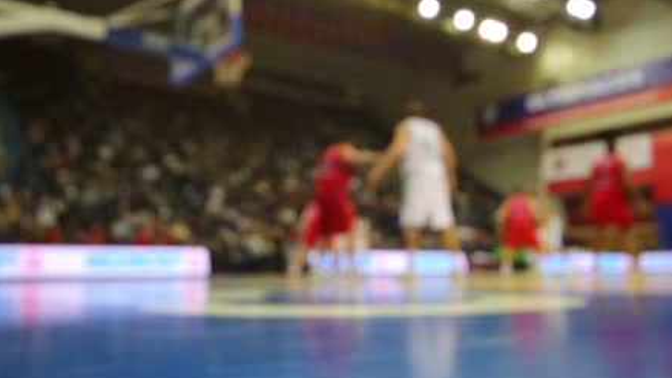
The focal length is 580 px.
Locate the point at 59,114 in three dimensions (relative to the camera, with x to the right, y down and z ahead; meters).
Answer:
(-6.40, -1.73, 13.82)

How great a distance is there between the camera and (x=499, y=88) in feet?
59.0

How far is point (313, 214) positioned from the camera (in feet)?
22.4

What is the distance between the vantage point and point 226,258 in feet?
37.1

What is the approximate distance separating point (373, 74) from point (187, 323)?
64.5 ft

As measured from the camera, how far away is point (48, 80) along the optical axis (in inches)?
586

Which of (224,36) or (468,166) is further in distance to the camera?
(468,166)

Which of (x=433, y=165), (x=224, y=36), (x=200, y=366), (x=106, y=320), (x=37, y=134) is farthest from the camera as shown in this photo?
(x=37, y=134)

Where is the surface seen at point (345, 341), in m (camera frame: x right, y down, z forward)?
(0.03, 0.45, 1.73)

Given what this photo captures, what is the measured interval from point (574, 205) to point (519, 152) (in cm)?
225

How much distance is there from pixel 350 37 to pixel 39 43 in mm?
8193

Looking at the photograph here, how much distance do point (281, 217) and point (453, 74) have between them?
8.88 m

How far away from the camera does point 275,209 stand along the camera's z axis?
13.9 meters

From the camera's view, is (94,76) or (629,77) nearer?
(629,77)

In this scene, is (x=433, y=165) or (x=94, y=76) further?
(x=94, y=76)

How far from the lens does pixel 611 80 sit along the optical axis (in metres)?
13.0

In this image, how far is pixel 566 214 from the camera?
56.7 ft

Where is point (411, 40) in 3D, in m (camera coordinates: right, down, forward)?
(2.33, -4.52, 17.69)

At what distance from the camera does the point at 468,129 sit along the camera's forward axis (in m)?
19.3

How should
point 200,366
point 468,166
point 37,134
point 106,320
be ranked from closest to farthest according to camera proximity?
point 200,366, point 106,320, point 37,134, point 468,166

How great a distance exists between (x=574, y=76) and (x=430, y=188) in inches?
486

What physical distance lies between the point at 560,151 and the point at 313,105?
28.6 feet

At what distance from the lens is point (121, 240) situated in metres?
10.6
